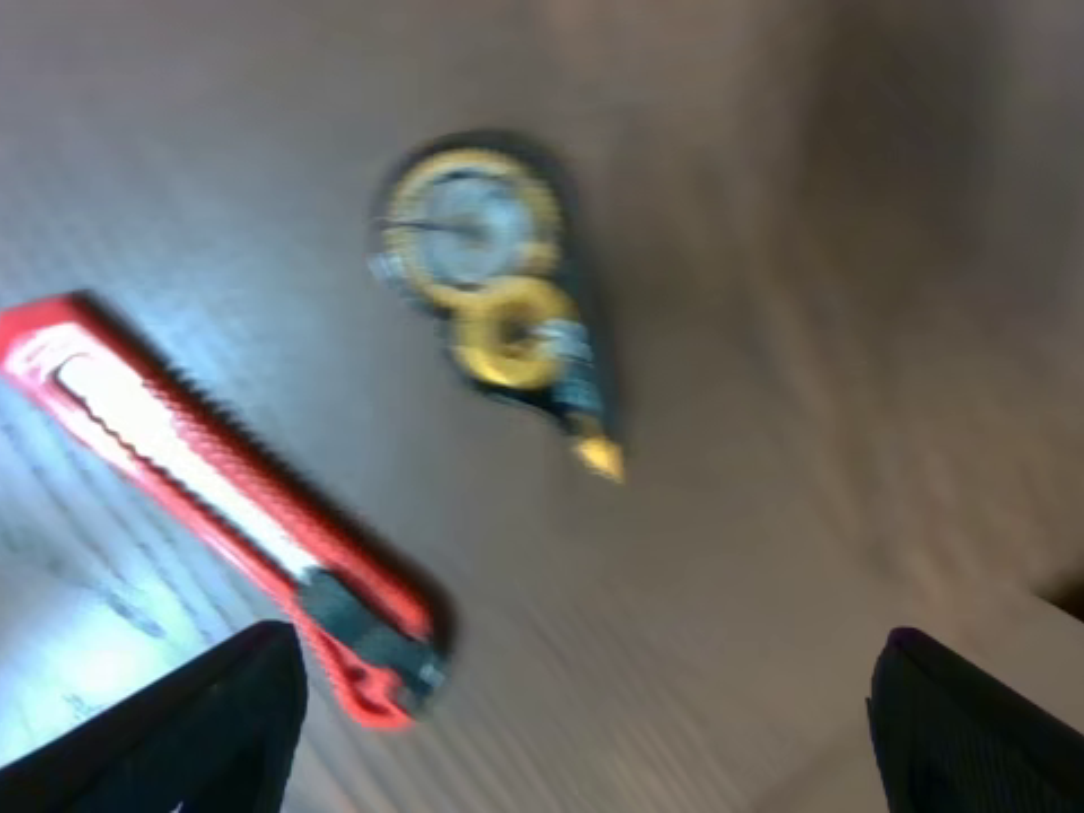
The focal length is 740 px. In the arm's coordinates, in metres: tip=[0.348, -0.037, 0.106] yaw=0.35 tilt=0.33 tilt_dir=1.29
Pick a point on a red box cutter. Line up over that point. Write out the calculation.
Red box cutter: at (64, 348)
Going straight down, the gripper lands at: (499, 447)
Error right in the picture ≈ -0.106 m
Error up in the picture ≈ 0.029 m
Picture right, in the arm's axes = (cos(yaw), sin(yaw)) = (cos(0.35), sin(0.35)) = (0.939, 0.343)
Picture up, in the arm's axes = (-sin(yaw), cos(yaw)) = (-0.343, 0.939)
Move = error right × picture right + error up × picture up = -0.106 × (0.939, 0.343) + 0.029 × (-0.343, 0.939) = (-0.109, -0.009) m
Goal = tip + move = (0.348, -0.037) + (-0.109, -0.009) = (0.239, -0.046) m
Length of the move = √((-0.109)² + (-0.009)²) = 0.109 m
Lined up to begin with (within 0.02 m)? 0.109 ≥ 0.02, so no
